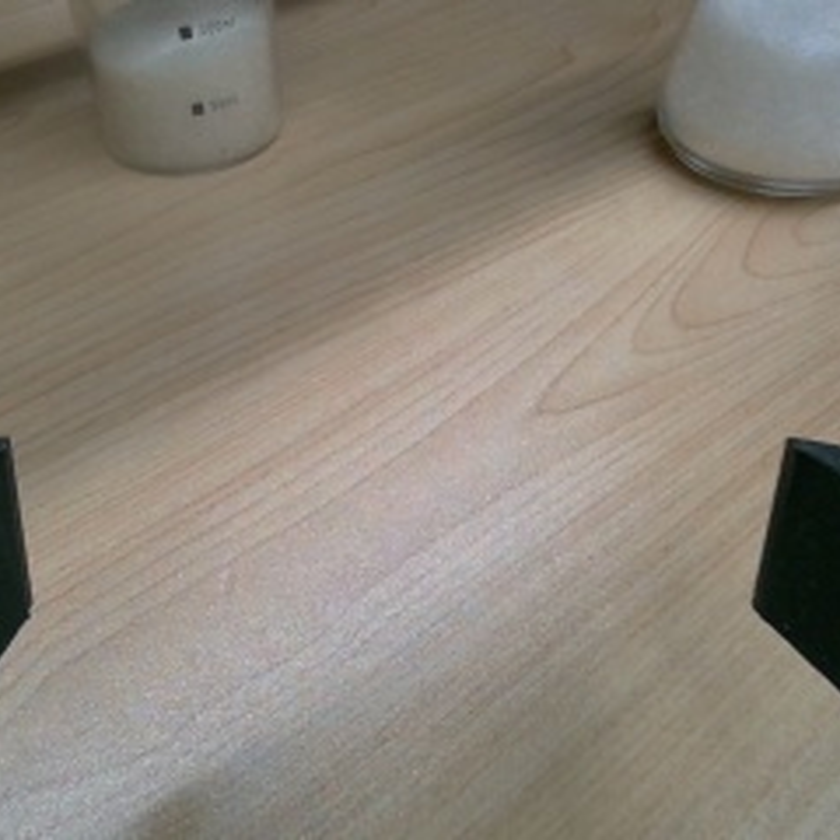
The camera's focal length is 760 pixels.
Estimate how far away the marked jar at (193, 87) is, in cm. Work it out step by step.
True size: about 7.6 cm
Endpoints: (96, 87), (278, 87)
Apparent size = 278 - 96 = 182 px
Depth = focal length * true size / apparent size = 760 * 7.6 / 182 = 31.7 cm
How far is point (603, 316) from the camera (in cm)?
24.9
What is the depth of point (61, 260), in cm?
28.4
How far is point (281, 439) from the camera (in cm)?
21.9
